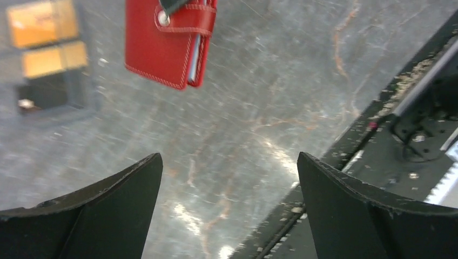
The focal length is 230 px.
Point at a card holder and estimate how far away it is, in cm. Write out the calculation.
Pixel: (167, 40)
Edges: (171, 14), (171, 86)
Size in the image = 86 − 14 = 72 px
Real size ≈ 5.6 cm
Distance = focal length × real size ÷ size in the image = 230 × 5.6 ÷ 72 = 17.9 cm
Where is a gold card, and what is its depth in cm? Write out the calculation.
Pixel: (46, 61)
Edges: (22, 66), (86, 52)
Size in the image = √((86 − 22)² + (66 − 52)²) = 66 px
Real size ≈ 9.0 cm
Distance = focal length × real size ÷ size in the image = 230 × 9.0 ÷ 66 = 31.4 cm
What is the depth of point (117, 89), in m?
0.343
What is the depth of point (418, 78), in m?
0.361
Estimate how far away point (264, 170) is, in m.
0.332
